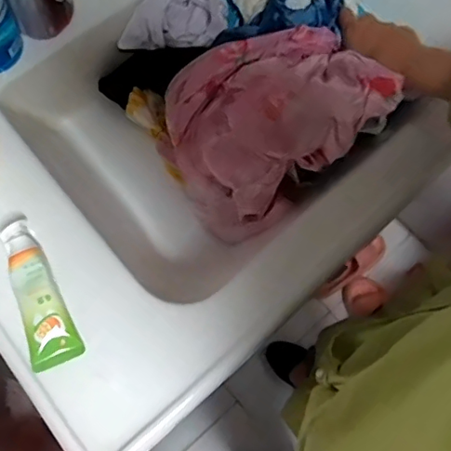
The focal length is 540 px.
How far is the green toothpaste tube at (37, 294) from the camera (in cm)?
47.7
